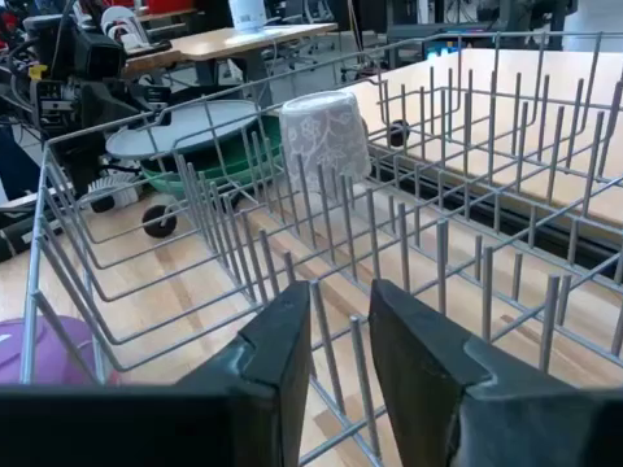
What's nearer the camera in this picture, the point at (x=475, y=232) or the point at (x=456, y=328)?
point at (x=456, y=328)

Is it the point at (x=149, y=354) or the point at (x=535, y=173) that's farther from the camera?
point at (x=535, y=173)

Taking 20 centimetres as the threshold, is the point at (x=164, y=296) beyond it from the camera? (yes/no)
yes

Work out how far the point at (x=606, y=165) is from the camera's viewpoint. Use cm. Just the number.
48.6

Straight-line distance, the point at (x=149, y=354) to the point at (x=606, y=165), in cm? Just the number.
52.9

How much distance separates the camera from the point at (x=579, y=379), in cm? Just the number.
27.9

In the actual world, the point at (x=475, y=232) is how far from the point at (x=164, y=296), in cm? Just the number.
33.1

